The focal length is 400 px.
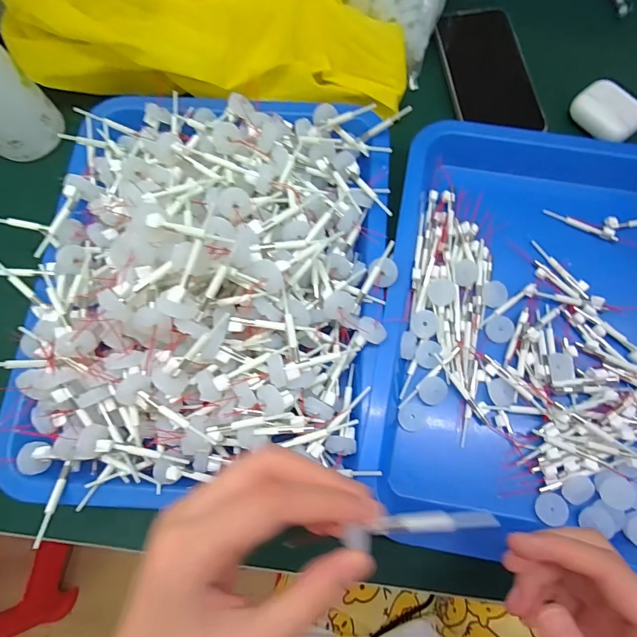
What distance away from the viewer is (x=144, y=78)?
1.291 ft

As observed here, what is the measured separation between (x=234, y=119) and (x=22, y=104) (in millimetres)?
178

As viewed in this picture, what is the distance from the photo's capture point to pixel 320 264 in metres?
0.285

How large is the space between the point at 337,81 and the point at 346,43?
0.030m

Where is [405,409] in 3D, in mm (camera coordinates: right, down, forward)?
(66, 69, 289)

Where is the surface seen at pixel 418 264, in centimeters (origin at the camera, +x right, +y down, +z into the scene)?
(7.9, -4.1, 30.5)

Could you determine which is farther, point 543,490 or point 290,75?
point 290,75

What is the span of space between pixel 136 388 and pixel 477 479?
23.6 centimetres

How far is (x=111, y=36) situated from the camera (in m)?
0.345

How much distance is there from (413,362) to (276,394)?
112mm

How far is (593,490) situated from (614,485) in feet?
0.049

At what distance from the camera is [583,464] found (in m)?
0.257

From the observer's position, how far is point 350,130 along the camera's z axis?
0.343 metres

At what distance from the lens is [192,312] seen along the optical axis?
24.6cm

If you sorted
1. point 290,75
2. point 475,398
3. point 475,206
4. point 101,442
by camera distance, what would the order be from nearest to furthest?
point 101,442 → point 475,398 → point 475,206 → point 290,75

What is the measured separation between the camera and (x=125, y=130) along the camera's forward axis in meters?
0.361

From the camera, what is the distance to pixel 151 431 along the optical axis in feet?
0.889

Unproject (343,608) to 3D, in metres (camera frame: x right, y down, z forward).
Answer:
(0.028, 0.311, 0.409)

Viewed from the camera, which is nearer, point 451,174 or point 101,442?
point 101,442

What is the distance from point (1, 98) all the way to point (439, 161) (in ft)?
1.172

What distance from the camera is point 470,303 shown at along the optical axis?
0.974 ft

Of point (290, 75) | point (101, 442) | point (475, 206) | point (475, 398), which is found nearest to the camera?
point (101, 442)
